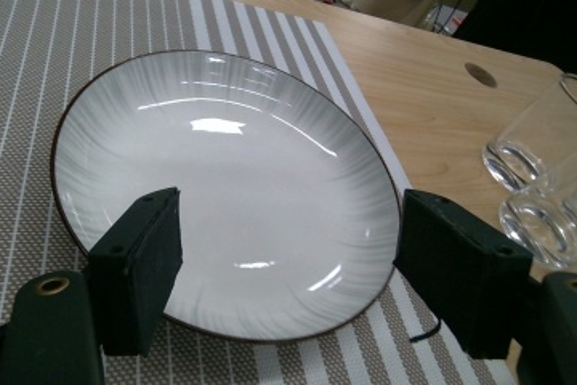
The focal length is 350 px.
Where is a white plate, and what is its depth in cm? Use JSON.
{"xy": [196, 121], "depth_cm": 22.1}
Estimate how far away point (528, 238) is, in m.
0.258
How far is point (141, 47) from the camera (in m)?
0.256
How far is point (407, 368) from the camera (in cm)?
17.8
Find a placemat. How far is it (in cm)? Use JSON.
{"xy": [29, 48], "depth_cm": 22.0}
